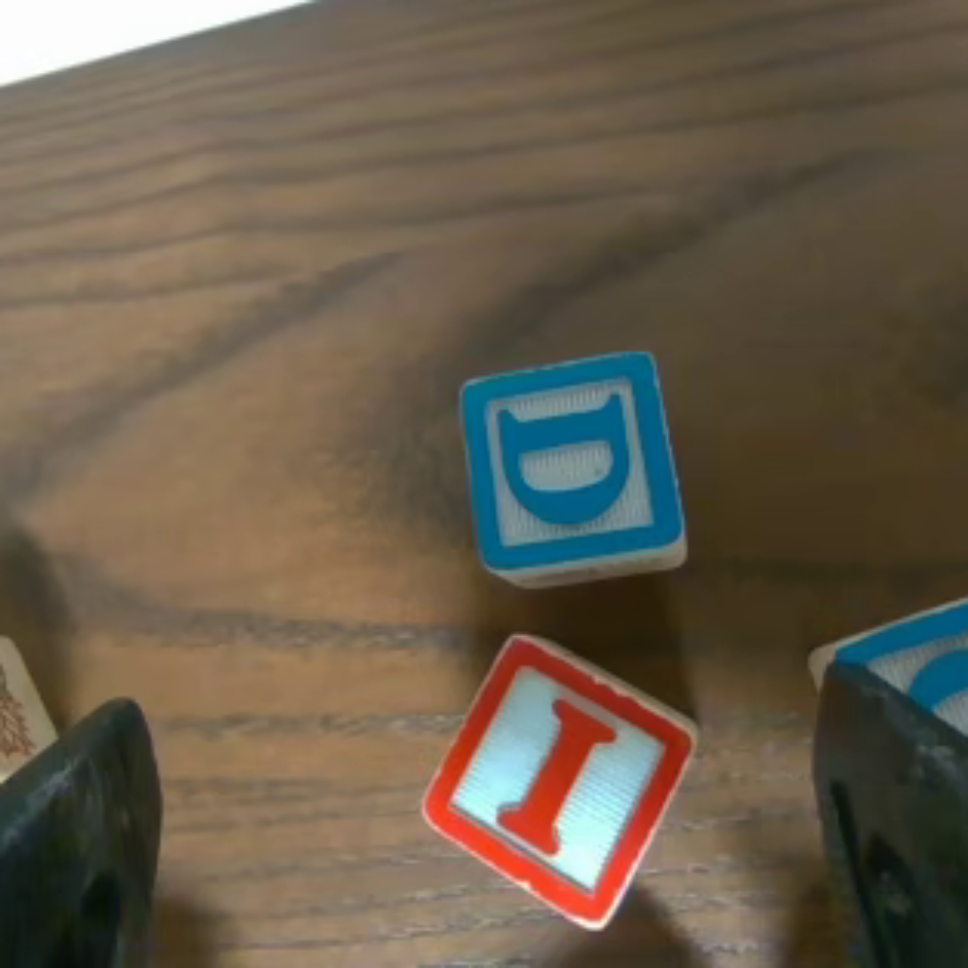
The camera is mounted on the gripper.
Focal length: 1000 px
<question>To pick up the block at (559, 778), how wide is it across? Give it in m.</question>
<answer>Roughly 0.030 meters.</answer>
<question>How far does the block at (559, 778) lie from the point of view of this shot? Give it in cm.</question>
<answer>Approximately 13.8 centimeters.</answer>
